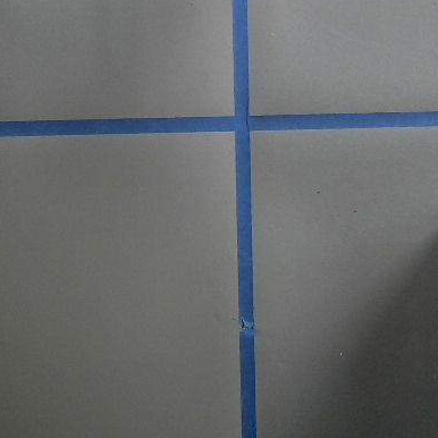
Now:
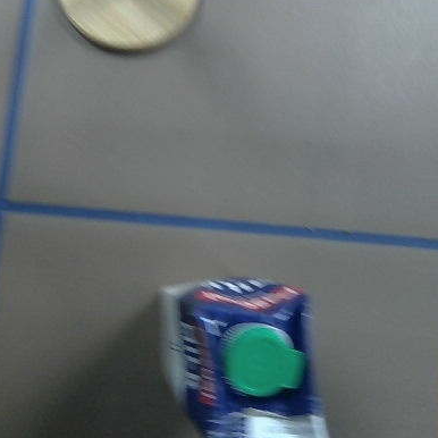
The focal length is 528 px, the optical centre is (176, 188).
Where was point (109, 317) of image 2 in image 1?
[397, 246]
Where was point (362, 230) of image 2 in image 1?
out of view
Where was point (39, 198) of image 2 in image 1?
[290, 107]
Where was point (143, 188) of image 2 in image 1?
[422, 79]
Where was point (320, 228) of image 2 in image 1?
out of view
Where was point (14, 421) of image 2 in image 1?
[299, 380]
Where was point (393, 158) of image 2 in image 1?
out of view
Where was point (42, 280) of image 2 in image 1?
[309, 211]
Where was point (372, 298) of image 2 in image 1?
out of view
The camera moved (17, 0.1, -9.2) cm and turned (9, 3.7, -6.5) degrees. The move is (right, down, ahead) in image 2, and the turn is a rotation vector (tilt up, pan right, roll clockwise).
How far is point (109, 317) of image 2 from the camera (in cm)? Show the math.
Same point in image 1: (397, 246)
Lens distortion: small
With the camera's turn undone = (397, 246) rotated by (-9, -3.7, 6.5) degrees = (352, 353)
Disparity in x = 352 - 109 = 243 px
Pixels from centre = 352 - 176 = 176 px
Depth = (focal length · move right - pixels from centre · move ahead) / disparity = (528 · 17 - 176 · (-9.2)) / 243 = (8976 - (-1619.2)) / 243 = 10595.2 / 243 = 43.6 cm
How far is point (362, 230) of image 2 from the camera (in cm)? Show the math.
Same point in image 1: out of view, so can't triangulate
Depth by eye ≈ 46.3 cm
